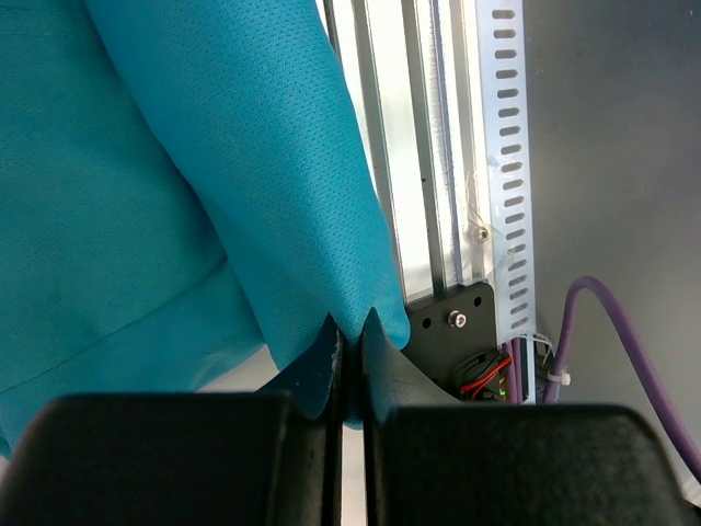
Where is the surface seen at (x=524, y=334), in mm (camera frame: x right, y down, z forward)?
(120, 50, 306)

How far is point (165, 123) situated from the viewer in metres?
0.144

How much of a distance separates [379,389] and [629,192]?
13.71 inches

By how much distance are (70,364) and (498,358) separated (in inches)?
9.45

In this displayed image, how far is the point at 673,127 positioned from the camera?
0.358m

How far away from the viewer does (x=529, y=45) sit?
26.1 centimetres

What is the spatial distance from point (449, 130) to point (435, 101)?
18 mm

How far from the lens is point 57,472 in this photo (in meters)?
0.031

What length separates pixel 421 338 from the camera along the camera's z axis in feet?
0.820

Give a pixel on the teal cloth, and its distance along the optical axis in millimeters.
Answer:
(219,197), 146 millimeters

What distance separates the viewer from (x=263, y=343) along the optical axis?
0.198 m

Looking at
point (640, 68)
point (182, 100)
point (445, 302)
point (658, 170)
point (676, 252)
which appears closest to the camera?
point (182, 100)

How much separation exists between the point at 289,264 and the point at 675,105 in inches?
15.17

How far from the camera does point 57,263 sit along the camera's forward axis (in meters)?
0.158

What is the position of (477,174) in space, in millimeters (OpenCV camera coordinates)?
(72, -54, 257)

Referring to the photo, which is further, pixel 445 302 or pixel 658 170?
pixel 658 170

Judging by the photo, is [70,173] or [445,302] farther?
[445,302]

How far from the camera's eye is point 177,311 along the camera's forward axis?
0.588 feet
